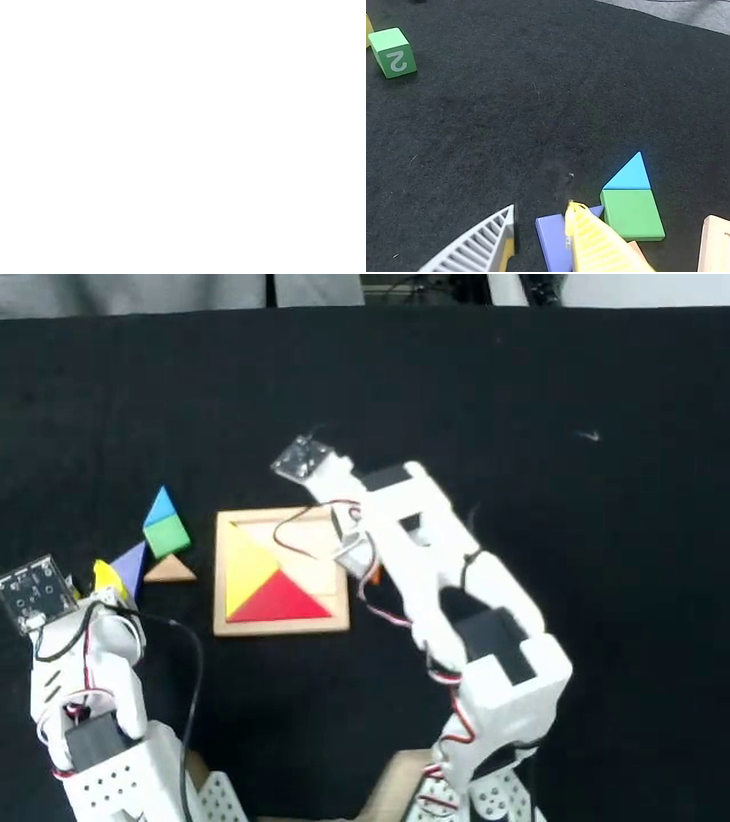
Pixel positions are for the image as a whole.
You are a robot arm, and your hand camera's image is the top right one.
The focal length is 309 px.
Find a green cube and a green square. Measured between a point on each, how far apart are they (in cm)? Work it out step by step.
Green cube: pixel (393, 52), depth ~ 25.7 cm
Green square: pixel (631, 212), depth ~ 19.8 cm
Difference in the image plane ~ 21.6 cm
Depth difference = 25.7 - 19.8 = 5.9 cm
Total distance = sqrt(difference in the image plane**2 + depth difference**2) = sqrt(21.6**2 + 5.9**2) = 22.4 cm
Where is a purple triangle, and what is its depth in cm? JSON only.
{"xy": [553, 253], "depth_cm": 17.9}
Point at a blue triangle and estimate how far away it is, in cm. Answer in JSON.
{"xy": [628, 173], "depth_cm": 21.7}
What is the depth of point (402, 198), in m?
0.203
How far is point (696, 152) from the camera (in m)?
0.241
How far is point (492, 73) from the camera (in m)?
0.283
